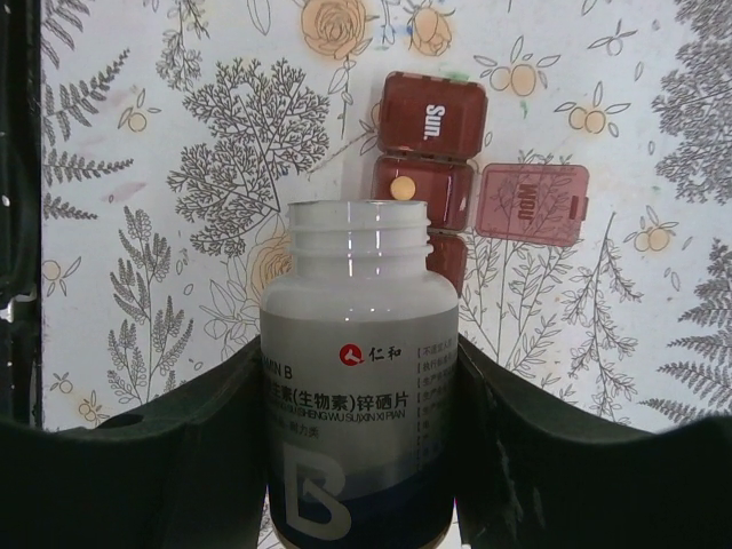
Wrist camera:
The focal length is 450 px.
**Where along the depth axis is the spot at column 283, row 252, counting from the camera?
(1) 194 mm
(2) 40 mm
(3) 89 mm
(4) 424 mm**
(1)

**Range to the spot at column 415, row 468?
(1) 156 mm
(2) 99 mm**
(2)

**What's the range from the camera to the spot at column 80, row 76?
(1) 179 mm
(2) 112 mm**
(1)

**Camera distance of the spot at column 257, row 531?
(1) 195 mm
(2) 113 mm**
(2)

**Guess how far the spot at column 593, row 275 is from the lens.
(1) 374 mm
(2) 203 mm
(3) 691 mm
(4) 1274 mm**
(2)

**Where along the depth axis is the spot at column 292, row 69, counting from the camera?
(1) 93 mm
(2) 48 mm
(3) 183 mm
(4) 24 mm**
(3)

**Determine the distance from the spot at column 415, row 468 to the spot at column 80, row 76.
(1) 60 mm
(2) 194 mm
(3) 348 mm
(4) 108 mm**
(2)

